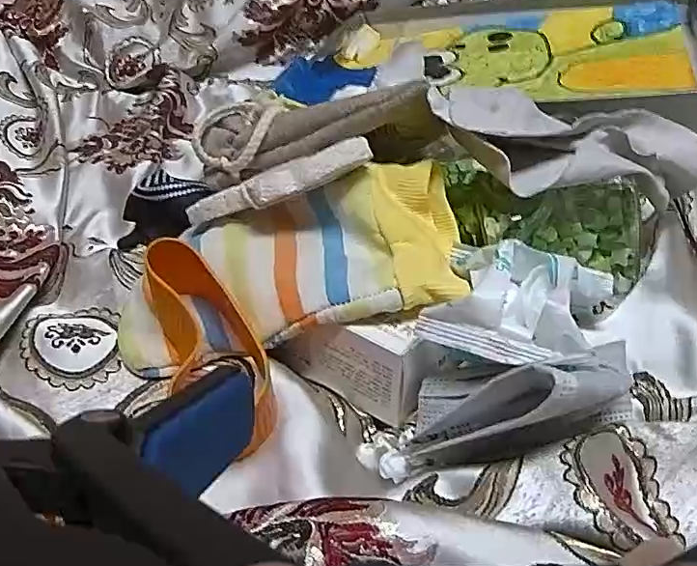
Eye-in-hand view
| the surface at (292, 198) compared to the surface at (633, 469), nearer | surface at (633, 469) |
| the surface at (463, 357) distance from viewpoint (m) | 0.299 |
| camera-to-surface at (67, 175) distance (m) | 0.508 |
